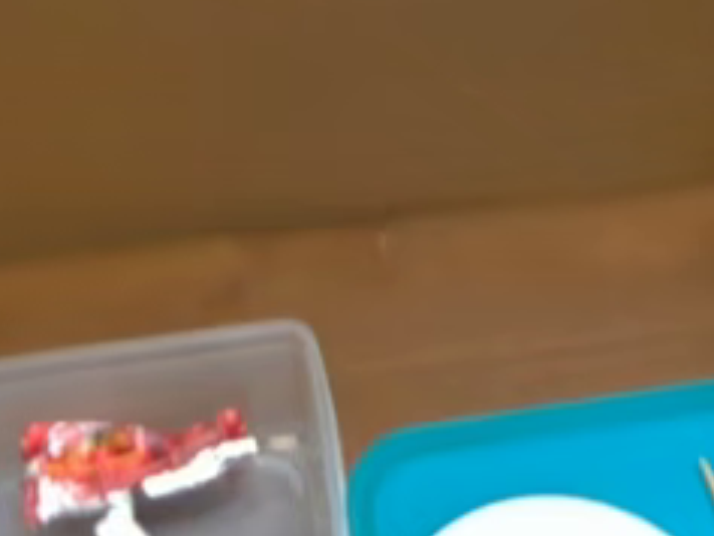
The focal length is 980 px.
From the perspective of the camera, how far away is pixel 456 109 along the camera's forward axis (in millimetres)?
735

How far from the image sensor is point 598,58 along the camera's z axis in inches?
28.02

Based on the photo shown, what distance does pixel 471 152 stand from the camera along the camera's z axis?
763 millimetres

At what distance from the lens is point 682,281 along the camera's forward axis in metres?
0.724

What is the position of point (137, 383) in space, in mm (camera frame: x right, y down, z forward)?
(-128, 67, 584)

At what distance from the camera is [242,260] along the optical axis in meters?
0.779

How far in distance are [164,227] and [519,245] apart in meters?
0.285

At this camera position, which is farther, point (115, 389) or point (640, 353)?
point (640, 353)

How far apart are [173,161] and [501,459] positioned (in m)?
0.336

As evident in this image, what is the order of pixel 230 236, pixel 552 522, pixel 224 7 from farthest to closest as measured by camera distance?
pixel 230 236 → pixel 224 7 → pixel 552 522

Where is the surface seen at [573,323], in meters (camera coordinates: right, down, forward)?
(0.156, 0.039, 0.702)

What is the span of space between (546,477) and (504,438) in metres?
0.036

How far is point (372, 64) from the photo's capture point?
2.310 feet

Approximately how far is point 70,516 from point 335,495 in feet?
0.666

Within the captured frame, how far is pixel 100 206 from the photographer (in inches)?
30.70

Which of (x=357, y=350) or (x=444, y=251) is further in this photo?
(x=444, y=251)

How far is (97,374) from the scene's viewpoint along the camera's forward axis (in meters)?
0.577

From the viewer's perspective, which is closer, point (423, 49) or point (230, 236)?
point (423, 49)

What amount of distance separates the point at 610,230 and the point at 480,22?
0.203 metres

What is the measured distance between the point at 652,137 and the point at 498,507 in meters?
0.348

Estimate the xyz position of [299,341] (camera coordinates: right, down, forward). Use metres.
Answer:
(-0.032, 0.041, 0.566)

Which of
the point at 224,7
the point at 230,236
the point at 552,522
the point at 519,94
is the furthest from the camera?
the point at 230,236

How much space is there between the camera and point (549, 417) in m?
0.621
